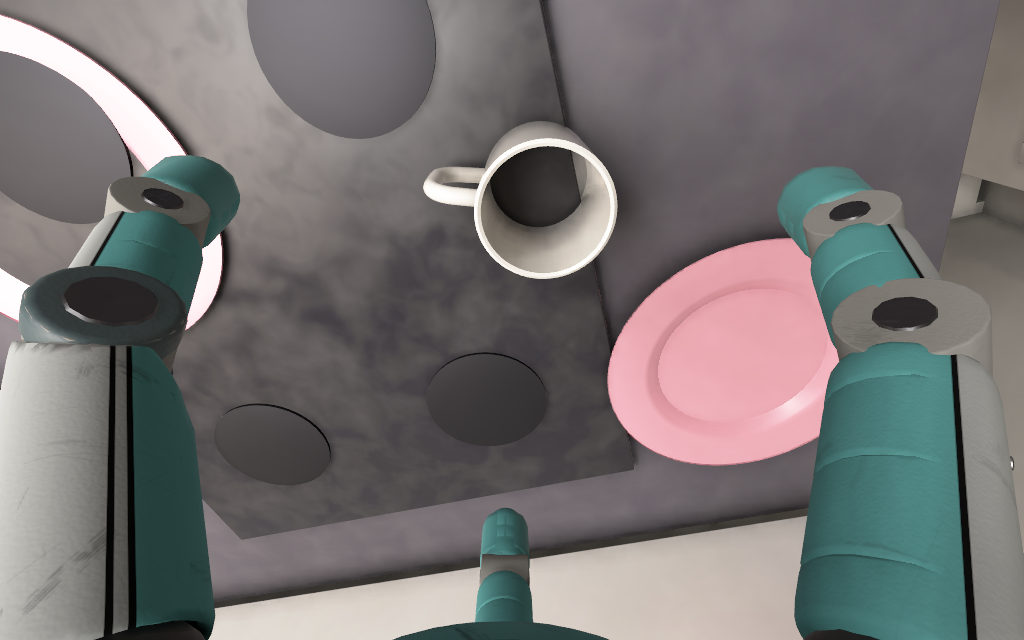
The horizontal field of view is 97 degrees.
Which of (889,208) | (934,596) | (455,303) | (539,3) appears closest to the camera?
(934,596)

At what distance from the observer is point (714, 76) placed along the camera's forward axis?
320 mm

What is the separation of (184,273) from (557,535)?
1.923ft

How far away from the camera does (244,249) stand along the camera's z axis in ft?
1.228

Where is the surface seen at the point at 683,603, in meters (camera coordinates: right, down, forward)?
(0.186, 0.307, 0.493)

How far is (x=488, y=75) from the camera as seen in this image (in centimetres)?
30.9

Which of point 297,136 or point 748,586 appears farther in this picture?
point 748,586

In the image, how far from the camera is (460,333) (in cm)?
41.6

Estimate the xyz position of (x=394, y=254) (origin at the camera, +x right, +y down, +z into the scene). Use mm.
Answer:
(-97, -54, 376)

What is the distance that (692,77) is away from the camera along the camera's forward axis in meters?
0.320

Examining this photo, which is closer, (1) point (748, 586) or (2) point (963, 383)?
(2) point (963, 383)

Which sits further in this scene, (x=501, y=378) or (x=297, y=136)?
(x=501, y=378)

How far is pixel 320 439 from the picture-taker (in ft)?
1.578

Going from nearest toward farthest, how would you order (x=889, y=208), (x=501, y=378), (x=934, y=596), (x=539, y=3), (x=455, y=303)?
(x=934, y=596) < (x=889, y=208) < (x=539, y=3) < (x=455, y=303) < (x=501, y=378)

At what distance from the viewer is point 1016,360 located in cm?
78.5

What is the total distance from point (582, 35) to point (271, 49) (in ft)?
0.675

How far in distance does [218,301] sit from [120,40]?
7.69 inches

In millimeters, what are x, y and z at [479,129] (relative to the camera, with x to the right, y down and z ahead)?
(-23, -137, 326)

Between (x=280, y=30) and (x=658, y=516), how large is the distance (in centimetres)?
61.2

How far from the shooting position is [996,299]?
3.001ft

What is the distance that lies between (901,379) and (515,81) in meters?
0.301

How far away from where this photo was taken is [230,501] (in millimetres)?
539

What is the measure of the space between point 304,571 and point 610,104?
694 millimetres
